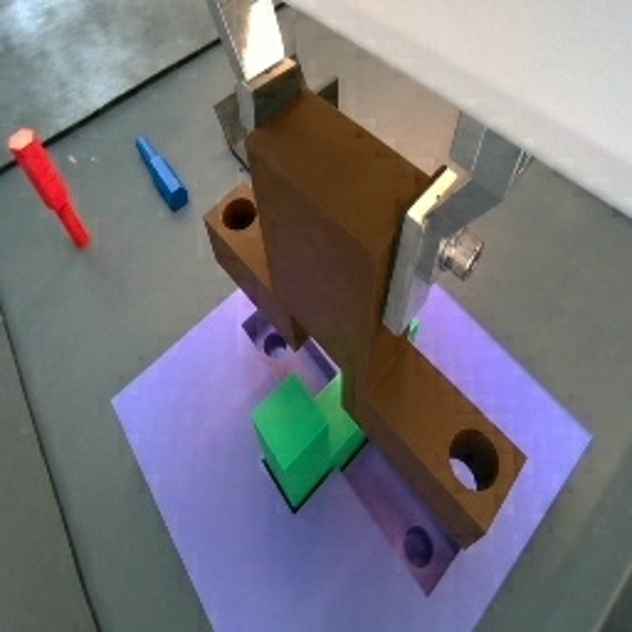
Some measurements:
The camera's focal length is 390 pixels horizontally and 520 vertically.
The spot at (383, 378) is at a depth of 7.1 inches.
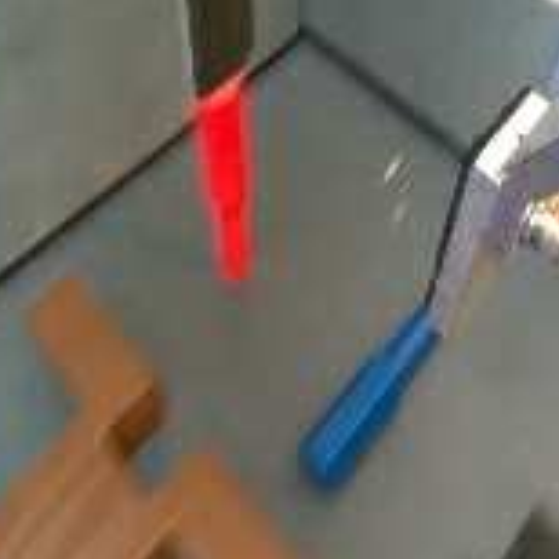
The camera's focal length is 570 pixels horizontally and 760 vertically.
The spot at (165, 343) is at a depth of 12.3 inches.
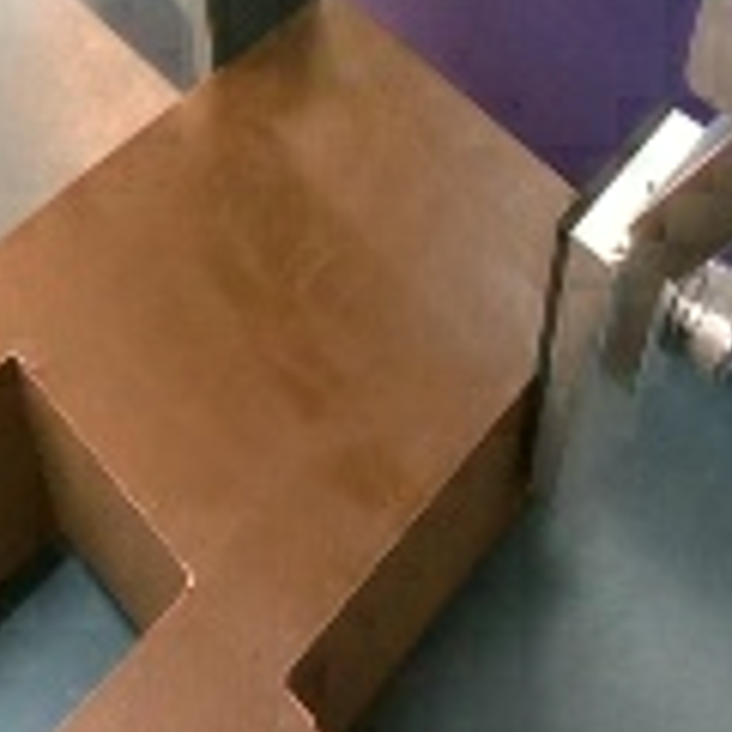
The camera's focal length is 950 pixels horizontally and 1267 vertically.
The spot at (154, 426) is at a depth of 4.7 inches.
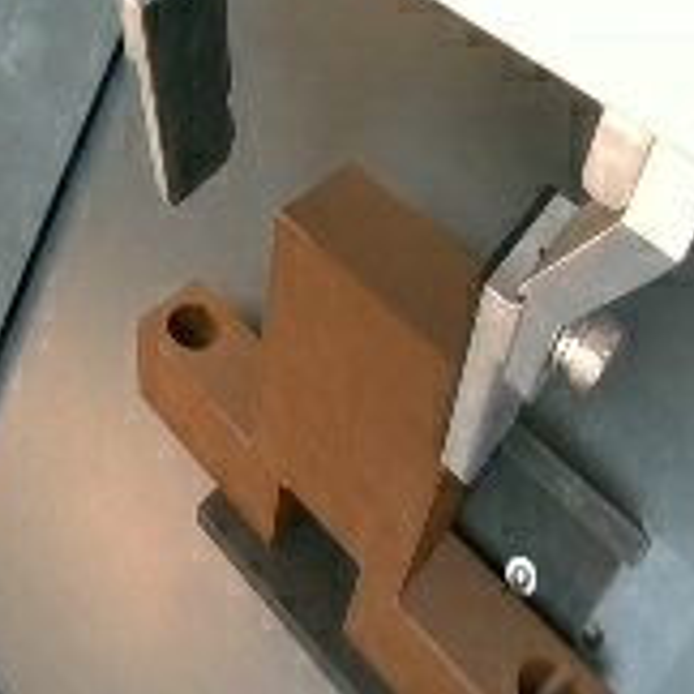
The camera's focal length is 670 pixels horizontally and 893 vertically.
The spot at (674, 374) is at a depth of 8.7 inches.
